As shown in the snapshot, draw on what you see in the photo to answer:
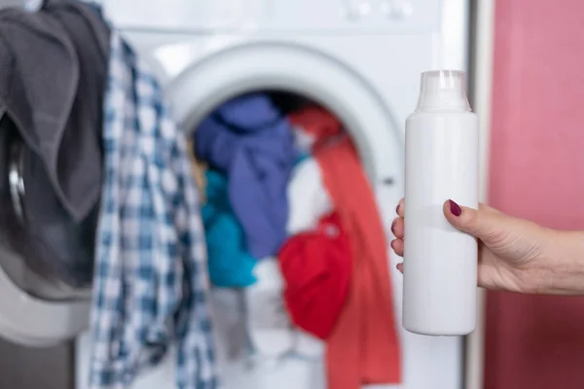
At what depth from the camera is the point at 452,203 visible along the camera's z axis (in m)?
0.60

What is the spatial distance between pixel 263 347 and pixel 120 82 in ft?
1.59

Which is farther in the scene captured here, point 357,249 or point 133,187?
point 357,249

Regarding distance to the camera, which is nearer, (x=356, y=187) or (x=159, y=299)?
(x=159, y=299)

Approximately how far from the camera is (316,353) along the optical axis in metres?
1.08

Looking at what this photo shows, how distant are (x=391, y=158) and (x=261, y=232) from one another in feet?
0.79

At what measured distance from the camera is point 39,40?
2.68 ft

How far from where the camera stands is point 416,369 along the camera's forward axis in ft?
3.46

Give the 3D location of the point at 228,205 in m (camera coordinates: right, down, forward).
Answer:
(-0.11, 0.02, 1.13)

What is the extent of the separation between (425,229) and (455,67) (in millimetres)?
494

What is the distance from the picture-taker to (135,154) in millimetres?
900

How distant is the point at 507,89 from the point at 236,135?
45cm

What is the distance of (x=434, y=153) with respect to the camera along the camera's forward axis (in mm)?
603

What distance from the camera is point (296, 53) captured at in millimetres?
1042

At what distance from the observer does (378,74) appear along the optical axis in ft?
3.38

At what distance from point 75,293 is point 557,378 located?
29.6 inches

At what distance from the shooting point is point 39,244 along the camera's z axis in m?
0.92

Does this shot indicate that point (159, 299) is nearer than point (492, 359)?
Yes

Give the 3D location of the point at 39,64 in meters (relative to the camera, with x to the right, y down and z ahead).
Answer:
(-0.31, -0.16, 0.80)

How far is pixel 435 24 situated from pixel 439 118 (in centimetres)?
48

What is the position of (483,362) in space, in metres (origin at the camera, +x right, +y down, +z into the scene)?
(0.31, 0.27, 1.05)
